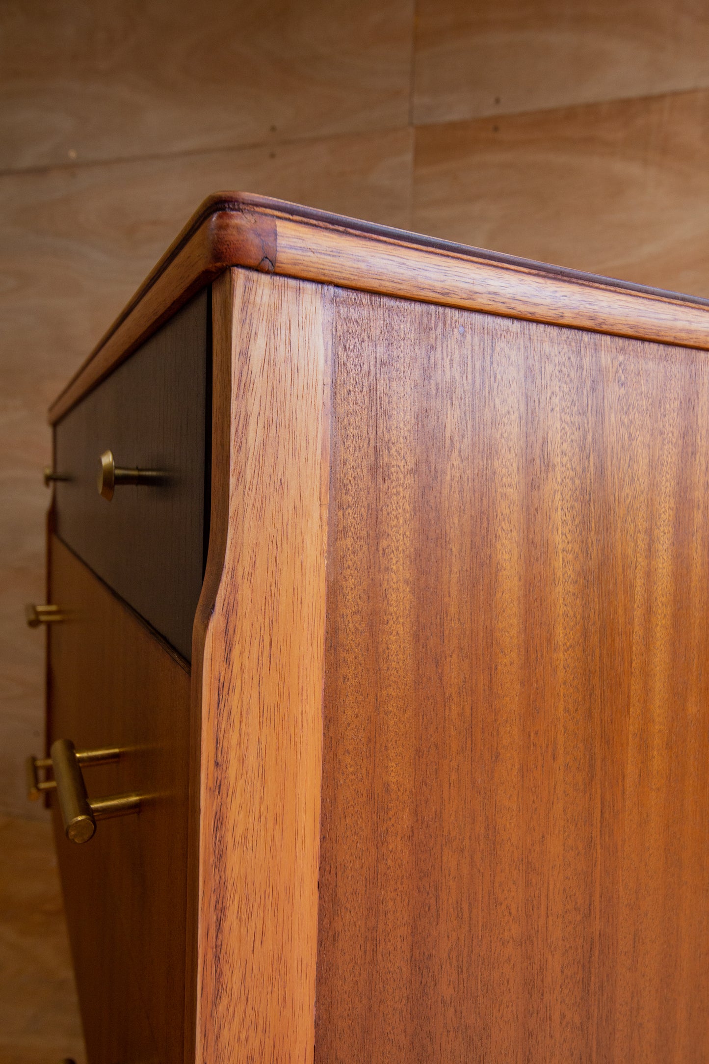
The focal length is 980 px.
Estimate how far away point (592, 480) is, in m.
0.49
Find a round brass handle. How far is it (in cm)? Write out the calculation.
Pixel: (122, 476)
Endpoints: (98, 476), (164, 477)
Apparent size = √((164 - 98)² + (477 - 476)²) = 66 px
Real size ≈ 3.3 cm
Distance from the camera = focal length · real size / apparent size = 980 · 3.3 / 66 = 49.0 cm
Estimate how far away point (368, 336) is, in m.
0.42
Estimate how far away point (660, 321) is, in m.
0.49
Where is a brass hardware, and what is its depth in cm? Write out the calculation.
Pixel: (77, 788)
Endpoints: (49, 758), (106, 818)
Apparent size = √((106 - 49)² + (818 - 758)²) = 83 px
Real size ≈ 4.3 cm
Distance from the camera = focal length · real size / apparent size = 980 · 4.3 / 83 = 50.8 cm
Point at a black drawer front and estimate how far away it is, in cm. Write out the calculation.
Pixel: (153, 440)
Endpoints: (137, 610), (195, 297)
Apparent size = √((195 - 137)² + (610 - 297)²) = 318 px
Real size ≈ 16.6 cm
Distance from the camera = focal length · real size / apparent size = 980 · 16.6 / 318 = 51.2 cm
